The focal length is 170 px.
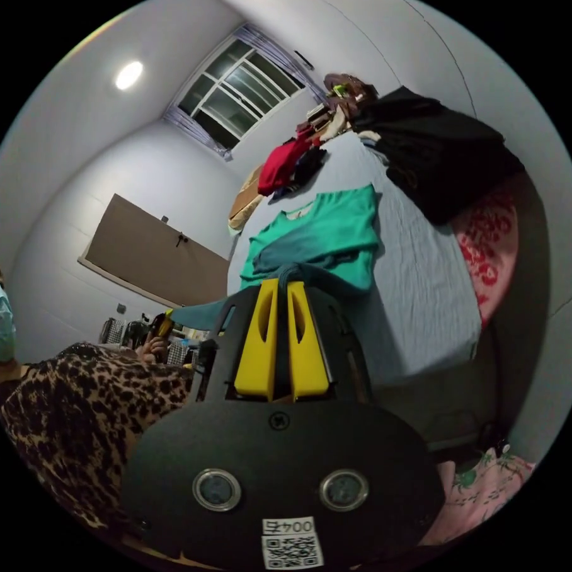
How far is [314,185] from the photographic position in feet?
2.521

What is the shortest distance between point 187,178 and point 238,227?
5.562ft

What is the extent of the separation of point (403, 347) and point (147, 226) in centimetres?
244.0

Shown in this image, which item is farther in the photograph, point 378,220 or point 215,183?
point 215,183

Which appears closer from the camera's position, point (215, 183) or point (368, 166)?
point (368, 166)

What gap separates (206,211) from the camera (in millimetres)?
2884

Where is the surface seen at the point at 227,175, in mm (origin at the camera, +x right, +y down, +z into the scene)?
(-1345, -2541, 3442)

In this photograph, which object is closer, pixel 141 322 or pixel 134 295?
pixel 141 322

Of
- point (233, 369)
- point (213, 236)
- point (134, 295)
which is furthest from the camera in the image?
point (213, 236)

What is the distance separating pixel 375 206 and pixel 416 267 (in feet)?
0.824

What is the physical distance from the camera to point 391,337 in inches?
12.39

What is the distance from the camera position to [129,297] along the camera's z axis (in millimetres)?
1646

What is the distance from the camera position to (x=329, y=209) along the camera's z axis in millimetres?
571

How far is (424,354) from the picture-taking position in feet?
0.843

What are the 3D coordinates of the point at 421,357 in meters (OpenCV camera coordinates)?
(0.258, 0.134, 0.258)

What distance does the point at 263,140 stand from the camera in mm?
2973

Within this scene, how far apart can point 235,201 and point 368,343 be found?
2927mm

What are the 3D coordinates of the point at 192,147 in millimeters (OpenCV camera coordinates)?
(-2050, -3055, 2826)

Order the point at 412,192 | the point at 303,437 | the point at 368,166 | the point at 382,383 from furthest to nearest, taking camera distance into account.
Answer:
1. the point at 368,166
2. the point at 412,192
3. the point at 382,383
4. the point at 303,437

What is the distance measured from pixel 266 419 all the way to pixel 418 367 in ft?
1.144

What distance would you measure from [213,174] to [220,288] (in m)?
2.644

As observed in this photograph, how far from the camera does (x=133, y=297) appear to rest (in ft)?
5.506

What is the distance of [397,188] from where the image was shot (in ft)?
1.444
